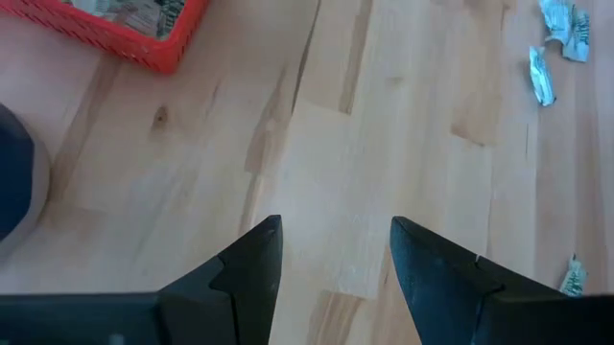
<question>How much farther forward along the gripper's pointing direction is the red basket located at [154, 53] than the fingertips?</question>
<answer>To be level with the red basket located at [154, 53], the gripper must still advance 8.2 centimetres.</answer>
<question>Before approaching the red basket located at [154, 53], how far must I move horizontally and vertically to be lined up?</question>
<answer>The end effector points straight at the red basket located at [154, 53] after shifting 9.4 centimetres to the left and 6.1 centimetres up.</answer>
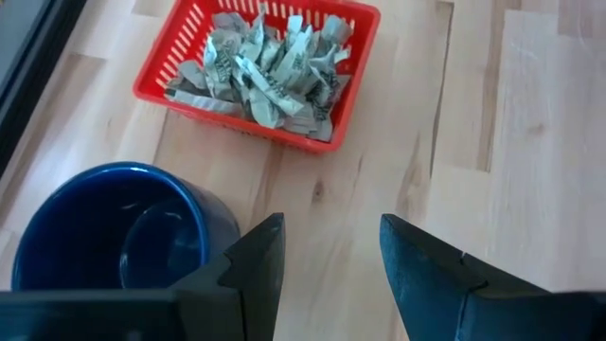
<question>How much farther forward along the gripper's pointing direction is the red basket located at [180, 44] than the fingertips?</question>
<answer>To be level with the red basket located at [180, 44], the gripper must still advance 16.4 centimetres.</answer>
<question>Before approaching the red basket located at [180, 44], how far must I move horizontally and vertically to be lined up?</question>
<answer>The end effector points straight at the red basket located at [180, 44] after shifting 11.0 centimetres to the left and 6.9 centimetres up.</answer>
